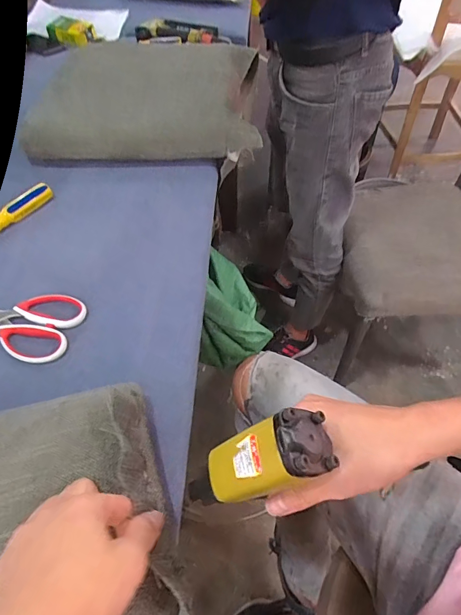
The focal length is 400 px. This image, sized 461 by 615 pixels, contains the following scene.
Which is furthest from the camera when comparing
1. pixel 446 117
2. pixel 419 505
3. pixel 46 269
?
pixel 446 117

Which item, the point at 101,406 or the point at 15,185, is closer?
the point at 101,406

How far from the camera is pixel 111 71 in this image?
2.815 feet

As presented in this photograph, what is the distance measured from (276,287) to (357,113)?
80.6 cm

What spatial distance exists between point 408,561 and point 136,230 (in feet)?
1.860

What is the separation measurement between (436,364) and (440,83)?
150.4 cm

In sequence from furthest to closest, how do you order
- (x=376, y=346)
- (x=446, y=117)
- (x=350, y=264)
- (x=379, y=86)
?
1. (x=446, y=117)
2. (x=376, y=346)
3. (x=350, y=264)
4. (x=379, y=86)

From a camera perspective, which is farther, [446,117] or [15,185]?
[446,117]

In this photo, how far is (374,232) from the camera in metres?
1.062

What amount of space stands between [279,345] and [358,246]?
1.319ft

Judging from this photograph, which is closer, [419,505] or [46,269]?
[419,505]

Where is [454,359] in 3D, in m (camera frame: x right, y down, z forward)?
(0.725, 0.169, 1.286)

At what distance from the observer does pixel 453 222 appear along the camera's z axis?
42.25 inches

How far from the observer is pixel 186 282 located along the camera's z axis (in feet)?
1.841

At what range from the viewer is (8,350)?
18.95 inches

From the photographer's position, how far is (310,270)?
1.025 meters

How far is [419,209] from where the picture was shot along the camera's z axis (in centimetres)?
110.0

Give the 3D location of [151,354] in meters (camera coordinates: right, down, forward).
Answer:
(-0.096, 0.057, 0.482)

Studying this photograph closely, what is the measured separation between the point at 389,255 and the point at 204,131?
1.860 feet

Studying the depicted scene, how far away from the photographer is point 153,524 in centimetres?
30.4

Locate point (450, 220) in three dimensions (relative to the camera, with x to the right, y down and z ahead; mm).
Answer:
(597, -235, 1077)

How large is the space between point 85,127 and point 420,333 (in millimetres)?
1241

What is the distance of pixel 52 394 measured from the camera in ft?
1.478
